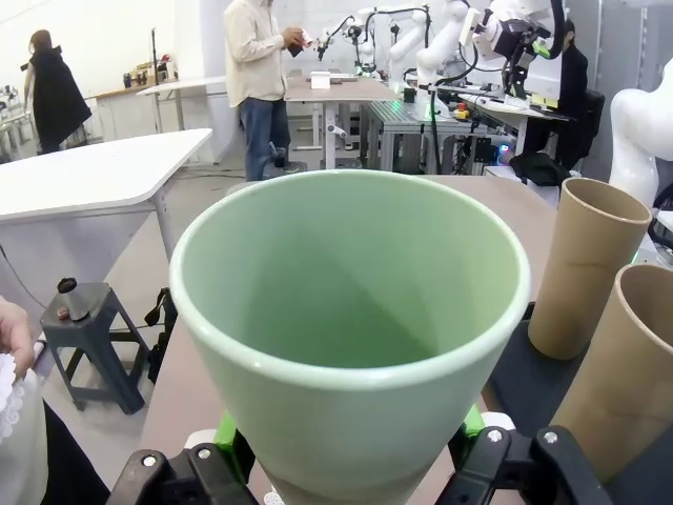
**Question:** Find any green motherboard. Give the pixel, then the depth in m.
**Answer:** I don't see the green motherboard anywhere in the frame.

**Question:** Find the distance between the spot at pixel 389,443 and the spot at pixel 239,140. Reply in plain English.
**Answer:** That's roughly 4.417 meters.

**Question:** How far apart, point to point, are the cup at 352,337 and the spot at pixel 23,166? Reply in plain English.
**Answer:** About 1.511 meters.

